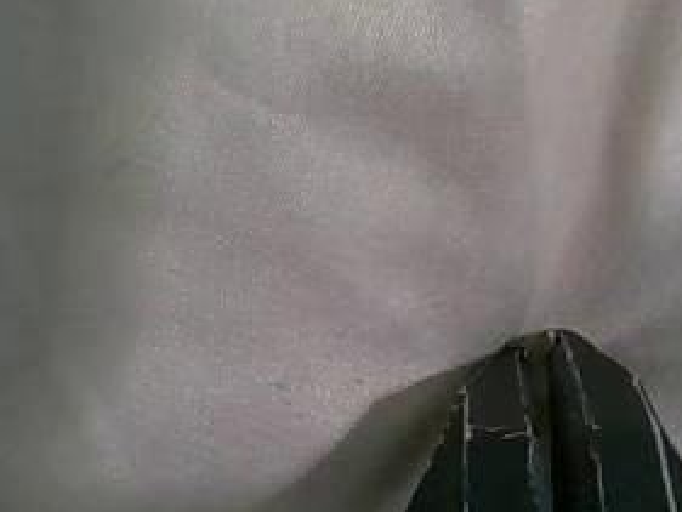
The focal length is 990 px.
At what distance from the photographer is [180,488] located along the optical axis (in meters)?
0.096

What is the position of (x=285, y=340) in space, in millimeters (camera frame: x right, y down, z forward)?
(-5, 8, 93)

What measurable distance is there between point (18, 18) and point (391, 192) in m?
0.034

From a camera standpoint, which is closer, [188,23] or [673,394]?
[188,23]

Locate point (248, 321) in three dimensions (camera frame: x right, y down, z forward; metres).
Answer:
(-0.008, 0.006, 0.091)

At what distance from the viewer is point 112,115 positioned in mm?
80

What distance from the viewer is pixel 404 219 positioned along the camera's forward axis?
89mm

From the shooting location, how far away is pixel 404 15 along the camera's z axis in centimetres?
7.8

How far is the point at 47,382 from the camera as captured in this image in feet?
0.293

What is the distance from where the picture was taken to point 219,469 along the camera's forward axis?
0.316ft

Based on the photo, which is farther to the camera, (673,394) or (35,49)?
(673,394)

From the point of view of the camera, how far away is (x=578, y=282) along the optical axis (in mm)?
95

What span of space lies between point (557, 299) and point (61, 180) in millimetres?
47

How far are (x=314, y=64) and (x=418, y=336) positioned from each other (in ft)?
0.097

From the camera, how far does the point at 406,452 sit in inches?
3.97

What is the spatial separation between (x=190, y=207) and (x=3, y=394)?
0.024m

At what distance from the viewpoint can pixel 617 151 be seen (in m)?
0.089

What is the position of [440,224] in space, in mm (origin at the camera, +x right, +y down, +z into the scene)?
(9, -3, 91)
